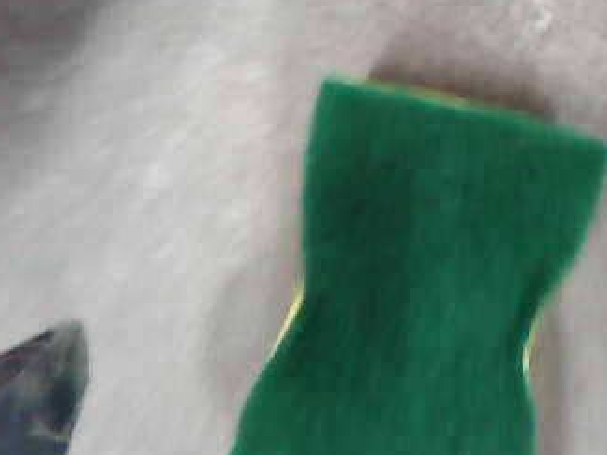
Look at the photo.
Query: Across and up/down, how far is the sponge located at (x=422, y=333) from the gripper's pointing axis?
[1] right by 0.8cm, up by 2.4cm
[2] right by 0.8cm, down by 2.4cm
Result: [2]
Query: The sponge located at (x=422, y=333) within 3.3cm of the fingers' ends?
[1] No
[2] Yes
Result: [1]
